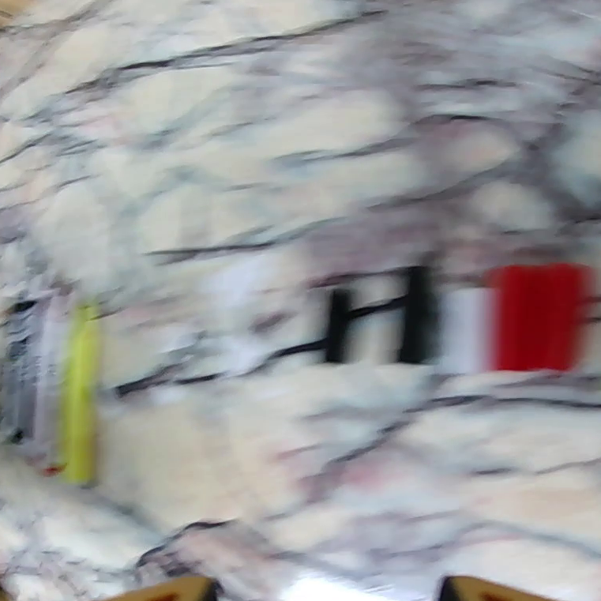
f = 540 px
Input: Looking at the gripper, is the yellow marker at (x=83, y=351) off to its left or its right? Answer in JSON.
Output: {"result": "left"}
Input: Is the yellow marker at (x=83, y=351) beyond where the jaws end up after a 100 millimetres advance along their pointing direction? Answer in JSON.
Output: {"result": true}
